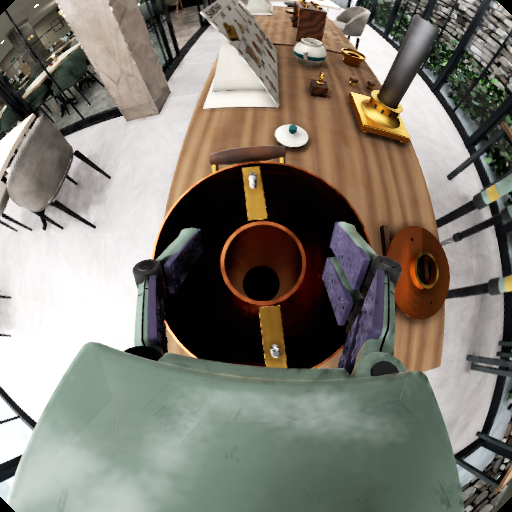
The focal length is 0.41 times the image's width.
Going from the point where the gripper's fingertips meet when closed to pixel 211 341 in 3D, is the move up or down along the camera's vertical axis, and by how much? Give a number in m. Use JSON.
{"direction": "down", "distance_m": 0.093}

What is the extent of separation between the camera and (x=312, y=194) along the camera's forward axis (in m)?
0.20

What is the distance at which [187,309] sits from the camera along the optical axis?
0.22 metres

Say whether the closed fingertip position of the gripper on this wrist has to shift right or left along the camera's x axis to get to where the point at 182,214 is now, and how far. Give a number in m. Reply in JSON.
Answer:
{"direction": "left", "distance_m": 0.074}

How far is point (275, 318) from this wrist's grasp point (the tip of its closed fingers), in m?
0.05

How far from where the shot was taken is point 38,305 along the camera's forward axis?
3.444 feet

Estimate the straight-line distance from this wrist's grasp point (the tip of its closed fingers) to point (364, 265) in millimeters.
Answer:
61

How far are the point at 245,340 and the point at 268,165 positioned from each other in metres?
0.22

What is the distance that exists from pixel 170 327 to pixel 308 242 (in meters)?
0.22

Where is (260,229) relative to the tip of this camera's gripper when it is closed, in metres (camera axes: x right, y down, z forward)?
(-0.001, -0.021, 0.048)

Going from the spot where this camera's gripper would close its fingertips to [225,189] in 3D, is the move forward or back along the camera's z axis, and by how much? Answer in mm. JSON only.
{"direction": "forward", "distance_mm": 81}

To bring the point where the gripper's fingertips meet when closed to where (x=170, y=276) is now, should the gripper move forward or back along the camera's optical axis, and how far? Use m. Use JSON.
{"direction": "back", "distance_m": 0.031}

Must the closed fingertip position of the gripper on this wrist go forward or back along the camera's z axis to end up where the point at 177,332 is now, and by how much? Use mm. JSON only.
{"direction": "forward", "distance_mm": 23}

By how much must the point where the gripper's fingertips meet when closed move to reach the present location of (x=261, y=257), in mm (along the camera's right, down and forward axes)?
(2, 3, 156)

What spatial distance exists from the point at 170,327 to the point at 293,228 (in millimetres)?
217

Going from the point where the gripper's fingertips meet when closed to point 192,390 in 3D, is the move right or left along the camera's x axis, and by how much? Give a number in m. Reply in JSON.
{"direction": "left", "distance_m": 0.017}

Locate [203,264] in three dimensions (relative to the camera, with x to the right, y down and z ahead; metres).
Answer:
(-0.075, 0.012, 0.297)

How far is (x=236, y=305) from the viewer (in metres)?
0.33

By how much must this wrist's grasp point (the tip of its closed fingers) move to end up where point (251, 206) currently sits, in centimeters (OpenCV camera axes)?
(-0.9, -4.0, 4.0)

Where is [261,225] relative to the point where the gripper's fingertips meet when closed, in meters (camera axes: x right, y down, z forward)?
(-0.001, -0.024, 0.039)
